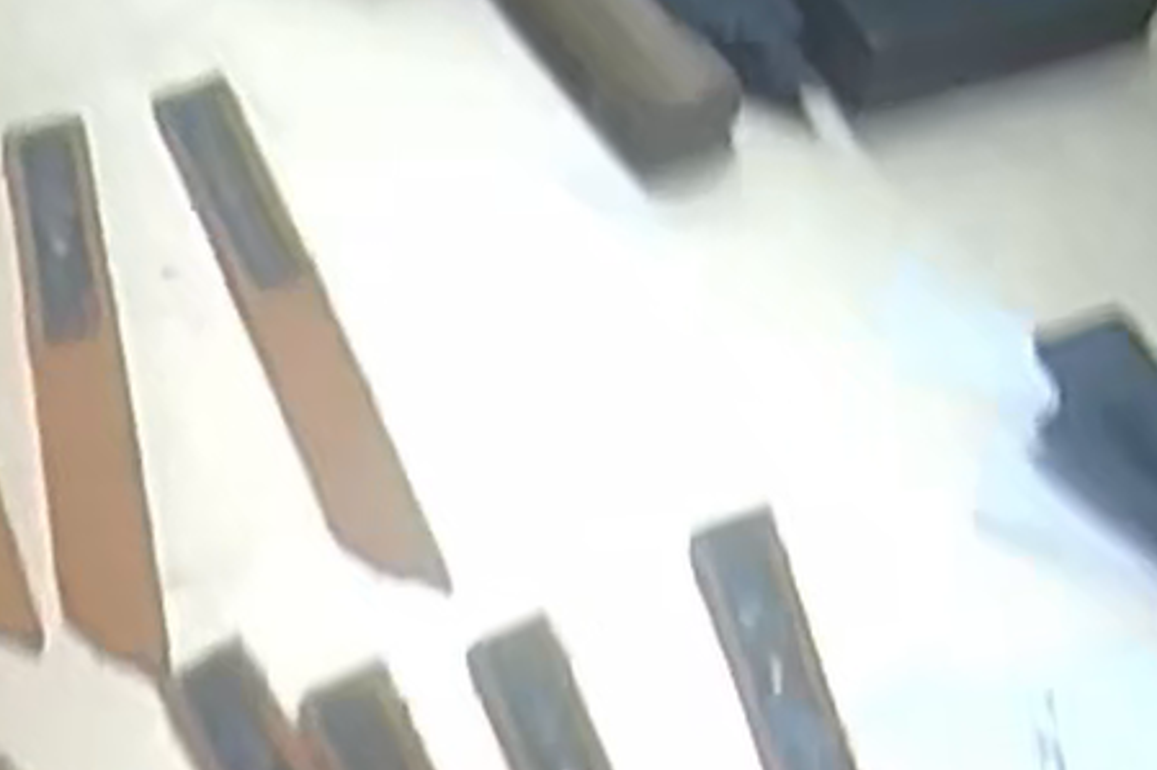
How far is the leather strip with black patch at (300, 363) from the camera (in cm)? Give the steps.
Opposite edges: (188, 86), (405, 584)
Actual span ≈ 10.6 cm
Apparent span = √((405 − 188)² + (584 − 86)²) = 543 px
Focal length ≈ 2010 px
Distance = focal length × actual span / apparent span = 2010 × 10.6 / 543 = 39.2 cm
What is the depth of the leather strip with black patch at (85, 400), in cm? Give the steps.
Opposite edges: (47, 120), (123, 666)
Actual span ≈ 10.4 cm
Apparent span = √((123 − 47)² + (666 − 120)²) = 551 px
Distance = focal length × actual span / apparent span = 2010 × 10.4 / 551 = 37.9 cm
